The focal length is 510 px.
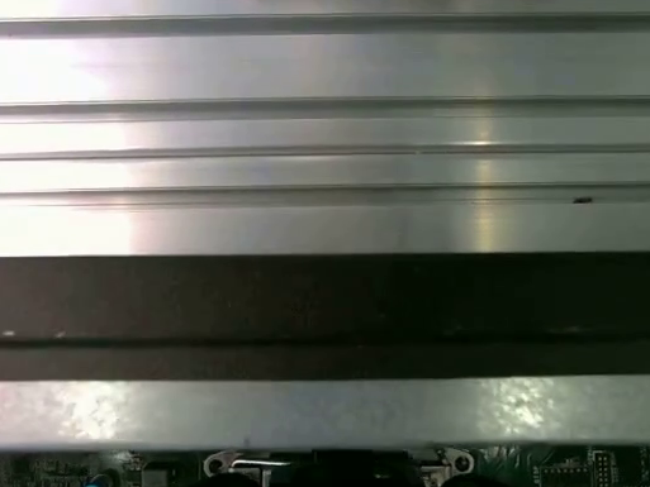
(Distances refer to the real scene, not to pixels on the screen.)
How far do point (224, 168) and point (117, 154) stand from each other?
0.164 feet

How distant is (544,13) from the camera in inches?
9.28

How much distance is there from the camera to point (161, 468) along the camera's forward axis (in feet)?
0.615

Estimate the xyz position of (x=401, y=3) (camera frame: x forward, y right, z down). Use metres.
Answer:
(0.233, 0.035, -0.111)

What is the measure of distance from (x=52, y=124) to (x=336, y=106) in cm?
13.1

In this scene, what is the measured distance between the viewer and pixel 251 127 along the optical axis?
0.230m

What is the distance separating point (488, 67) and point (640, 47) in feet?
0.239

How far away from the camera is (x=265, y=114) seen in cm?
23.1

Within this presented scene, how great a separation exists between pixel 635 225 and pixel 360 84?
0.466ft

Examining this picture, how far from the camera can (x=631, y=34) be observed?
0.237 meters

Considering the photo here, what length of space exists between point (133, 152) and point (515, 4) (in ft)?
0.623

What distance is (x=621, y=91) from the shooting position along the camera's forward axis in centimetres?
23.6

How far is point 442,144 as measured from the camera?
0.234 metres

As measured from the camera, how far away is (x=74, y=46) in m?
0.226

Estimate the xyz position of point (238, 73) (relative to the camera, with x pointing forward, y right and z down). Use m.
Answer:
(0.229, -0.040, -0.078)

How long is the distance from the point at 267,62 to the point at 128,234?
10.2 cm

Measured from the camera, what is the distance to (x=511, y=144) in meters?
0.234

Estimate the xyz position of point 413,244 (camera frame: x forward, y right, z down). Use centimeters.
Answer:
(23.2, 4.0, 0.1)
